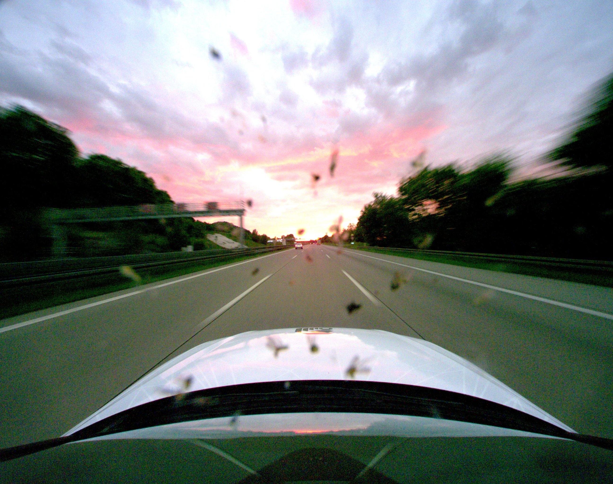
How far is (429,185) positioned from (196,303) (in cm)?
2382

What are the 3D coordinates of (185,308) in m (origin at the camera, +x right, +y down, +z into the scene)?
(-3.05, 1.63, 5.60)

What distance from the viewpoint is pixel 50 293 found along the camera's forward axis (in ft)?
22.6

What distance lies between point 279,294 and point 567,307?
6833 millimetres

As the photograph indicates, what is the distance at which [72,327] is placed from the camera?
4397 millimetres

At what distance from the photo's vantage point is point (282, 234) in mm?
59235

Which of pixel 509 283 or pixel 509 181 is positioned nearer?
pixel 509 283

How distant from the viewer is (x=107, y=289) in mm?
7727

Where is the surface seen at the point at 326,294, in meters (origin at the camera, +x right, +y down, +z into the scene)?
(0.46, 1.57, 6.75)

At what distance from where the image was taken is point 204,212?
28.1m

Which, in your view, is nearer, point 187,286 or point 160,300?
point 160,300

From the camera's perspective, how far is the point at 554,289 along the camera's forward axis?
6.72m

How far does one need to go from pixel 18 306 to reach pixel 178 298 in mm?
3634

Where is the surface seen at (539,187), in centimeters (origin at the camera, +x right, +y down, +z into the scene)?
(1548, -358, 1552)

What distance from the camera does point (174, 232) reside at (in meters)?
58.1

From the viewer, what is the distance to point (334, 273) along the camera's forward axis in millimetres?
11423

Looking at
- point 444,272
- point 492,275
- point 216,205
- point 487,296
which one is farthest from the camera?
point 216,205

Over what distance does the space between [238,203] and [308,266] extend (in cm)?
1687

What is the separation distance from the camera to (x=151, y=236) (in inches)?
2124

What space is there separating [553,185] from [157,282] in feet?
70.5

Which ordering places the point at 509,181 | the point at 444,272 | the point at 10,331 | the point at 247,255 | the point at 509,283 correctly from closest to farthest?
the point at 10,331 → the point at 509,283 → the point at 444,272 → the point at 509,181 → the point at 247,255

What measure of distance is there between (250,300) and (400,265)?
1116cm

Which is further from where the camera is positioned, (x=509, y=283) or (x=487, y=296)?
(x=509, y=283)
